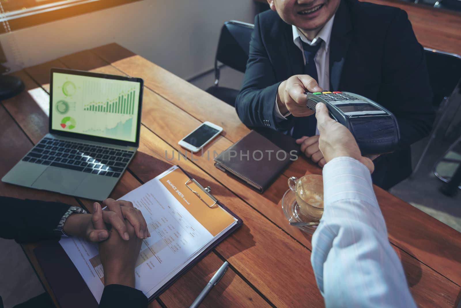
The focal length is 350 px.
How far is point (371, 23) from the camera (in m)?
0.892
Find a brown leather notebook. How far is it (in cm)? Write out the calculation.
Position in the image: (258, 158)
Opposite edges: (217, 167), (298, 148)
Size in the image = √((298 − 217)² + (167 − 148)²) = 83 px
Actual size ≈ 19.1 cm
Distance = focal length × actual size ÷ size in the image = 350 × 19.1 ÷ 83 = 80.5 cm
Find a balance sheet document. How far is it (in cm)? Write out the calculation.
Position in the image: (166, 229)
Opposite edges: (83, 278), (211, 203)
Size in the image = √((211 − 83)² + (278 − 203)²) = 148 px
Actual size ≈ 27.6 cm
Distance = focal length × actual size ÷ size in the image = 350 × 27.6 ÷ 148 = 65.3 cm
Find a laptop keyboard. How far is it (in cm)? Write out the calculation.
Position in the image: (79, 156)
Opposite edges: (29, 152), (128, 162)
Size in the image = √((128 − 29)² + (162 − 152)²) = 100 px
Actual size ≈ 22.9 cm
Distance = focal length × actual size ÷ size in the image = 350 × 22.9 ÷ 100 = 80.1 cm
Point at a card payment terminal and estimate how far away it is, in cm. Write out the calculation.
Position in the image: (360, 119)
Opposite edges: (307, 92), (397, 143)
Size in the image = √((397 − 307)² + (143 − 92)²) = 103 px
Actual size ≈ 17.9 cm
Distance = focal length × actual size ÷ size in the image = 350 × 17.9 ÷ 103 = 60.8 cm
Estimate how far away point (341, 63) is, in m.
0.906
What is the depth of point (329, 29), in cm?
91.3
